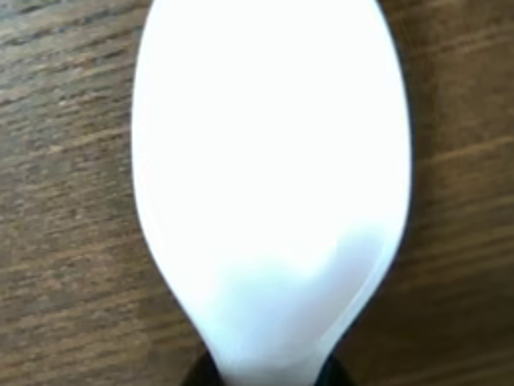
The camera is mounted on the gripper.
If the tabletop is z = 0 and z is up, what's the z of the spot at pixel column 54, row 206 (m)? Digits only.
0.000
